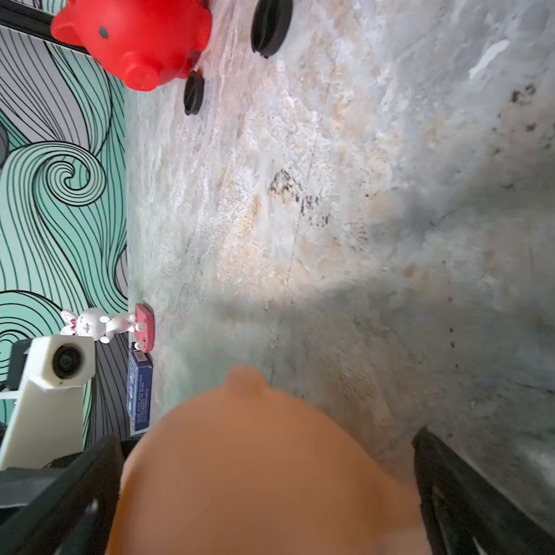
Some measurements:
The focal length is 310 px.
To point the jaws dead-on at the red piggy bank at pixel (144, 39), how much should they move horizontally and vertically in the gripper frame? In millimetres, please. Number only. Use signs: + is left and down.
(93, -132)
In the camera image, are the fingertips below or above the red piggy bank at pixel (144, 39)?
below
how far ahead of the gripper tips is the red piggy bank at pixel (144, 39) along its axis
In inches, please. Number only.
8.8
